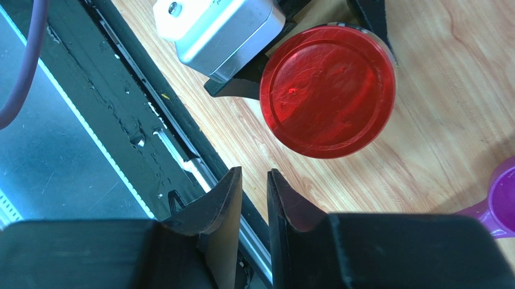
<question>Give the horizontal offset in the image from the fingertips to the purple scoop.
A. 0.17m to the left B. 0.17m to the right</question>
<answer>B</answer>
<question>tool tip to the red lid, distance please
A. 0.03m B. 0.06m C. 0.12m D. 0.02m</question>
<answer>B</answer>
